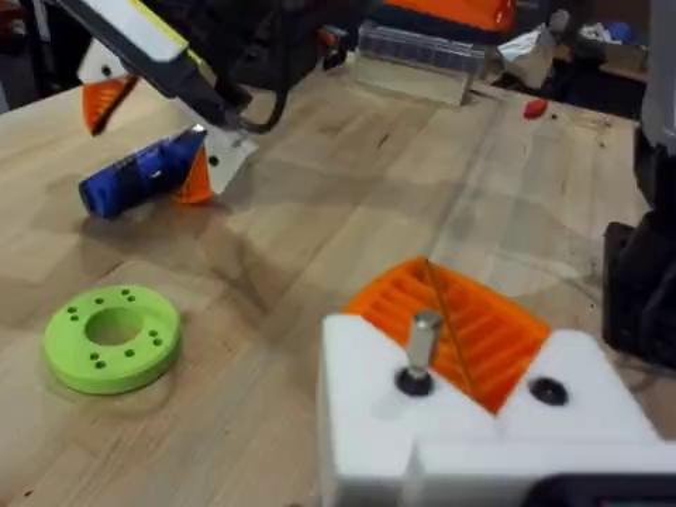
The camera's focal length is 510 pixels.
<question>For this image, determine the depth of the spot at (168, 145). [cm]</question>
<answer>It's 51.4 cm away.</answer>
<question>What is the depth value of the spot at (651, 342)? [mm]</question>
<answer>Estimated at 422 mm.</answer>
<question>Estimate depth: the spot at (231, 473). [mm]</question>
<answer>I'd estimate 294 mm.</answer>
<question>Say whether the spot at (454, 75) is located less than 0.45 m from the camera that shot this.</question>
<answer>no</answer>
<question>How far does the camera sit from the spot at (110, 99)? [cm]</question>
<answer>I'd say 46.8 cm.</answer>
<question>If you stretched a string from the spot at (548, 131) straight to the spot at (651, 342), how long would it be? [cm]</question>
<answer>45.7 cm or so.</answer>
